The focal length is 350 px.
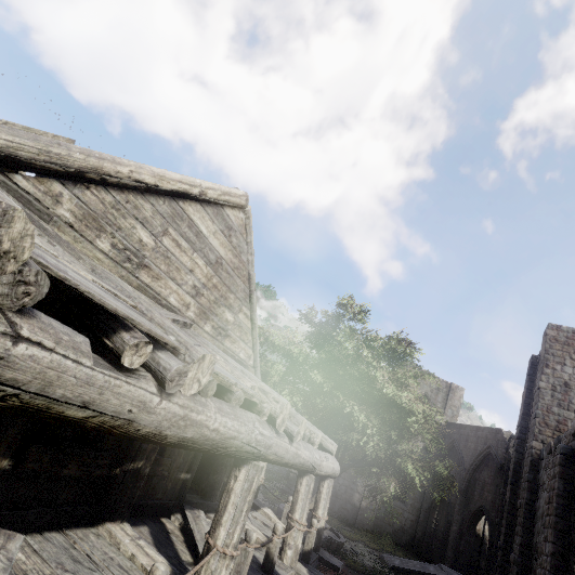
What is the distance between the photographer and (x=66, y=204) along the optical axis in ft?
14.8

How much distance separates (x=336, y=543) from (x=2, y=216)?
22.0 meters

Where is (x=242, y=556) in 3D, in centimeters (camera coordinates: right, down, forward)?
(-70, 419, 569)

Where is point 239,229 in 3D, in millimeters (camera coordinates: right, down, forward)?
(-1034, -1296, 7586)

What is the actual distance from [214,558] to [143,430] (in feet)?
8.86

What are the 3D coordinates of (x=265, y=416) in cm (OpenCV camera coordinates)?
(-31, 190, 526)

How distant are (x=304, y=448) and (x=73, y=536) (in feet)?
13.7

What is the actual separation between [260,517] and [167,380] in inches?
370

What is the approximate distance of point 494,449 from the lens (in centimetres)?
2403

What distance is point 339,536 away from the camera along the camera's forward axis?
2023cm

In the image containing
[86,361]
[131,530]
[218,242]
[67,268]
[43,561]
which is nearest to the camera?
[86,361]

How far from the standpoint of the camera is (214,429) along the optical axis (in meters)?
3.89

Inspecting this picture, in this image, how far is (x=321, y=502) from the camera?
1027 cm

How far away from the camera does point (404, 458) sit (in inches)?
623

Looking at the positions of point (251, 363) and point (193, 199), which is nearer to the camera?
point (193, 199)

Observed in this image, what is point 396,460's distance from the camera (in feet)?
54.9

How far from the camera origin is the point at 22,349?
2.02m

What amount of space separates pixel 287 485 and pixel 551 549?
71.5ft

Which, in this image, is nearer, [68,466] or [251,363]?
[68,466]

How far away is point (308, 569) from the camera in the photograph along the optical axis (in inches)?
342

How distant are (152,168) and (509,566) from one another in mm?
22008

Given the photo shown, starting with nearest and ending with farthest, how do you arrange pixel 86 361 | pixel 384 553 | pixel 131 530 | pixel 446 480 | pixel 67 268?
1. pixel 86 361
2. pixel 67 268
3. pixel 131 530
4. pixel 446 480
5. pixel 384 553

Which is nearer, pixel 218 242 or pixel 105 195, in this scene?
pixel 105 195
